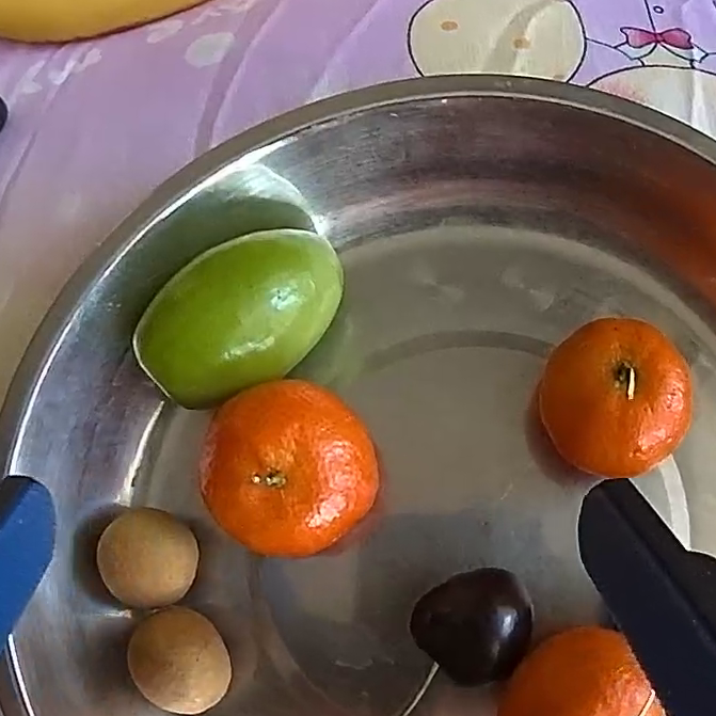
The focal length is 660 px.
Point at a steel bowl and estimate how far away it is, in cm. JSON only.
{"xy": [491, 216], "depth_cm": 18.0}
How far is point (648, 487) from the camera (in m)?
0.149
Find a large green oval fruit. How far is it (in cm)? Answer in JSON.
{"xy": [248, 306], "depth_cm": 15.4}
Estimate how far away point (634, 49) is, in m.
0.192
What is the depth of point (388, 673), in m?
0.143
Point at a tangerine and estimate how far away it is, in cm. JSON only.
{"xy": [289, 475], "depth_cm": 13.4}
